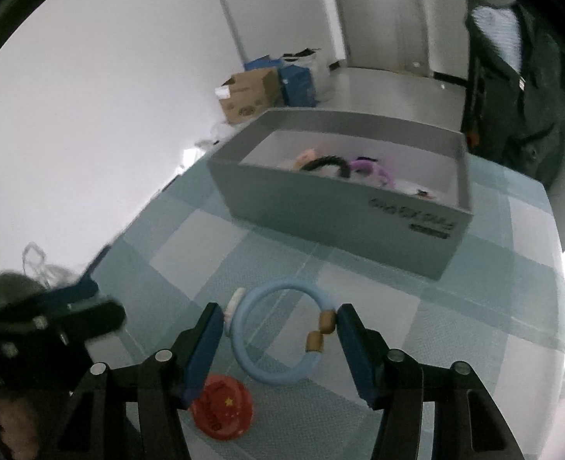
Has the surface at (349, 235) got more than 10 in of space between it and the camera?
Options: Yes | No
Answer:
No
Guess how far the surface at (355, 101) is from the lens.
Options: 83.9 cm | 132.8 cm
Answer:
132.8 cm
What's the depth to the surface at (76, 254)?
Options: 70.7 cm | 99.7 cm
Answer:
70.7 cm
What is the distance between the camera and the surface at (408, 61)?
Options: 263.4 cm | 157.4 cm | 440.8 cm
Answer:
157.4 cm
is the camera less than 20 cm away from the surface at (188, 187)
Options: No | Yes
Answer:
No
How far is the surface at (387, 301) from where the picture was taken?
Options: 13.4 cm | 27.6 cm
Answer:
13.4 cm
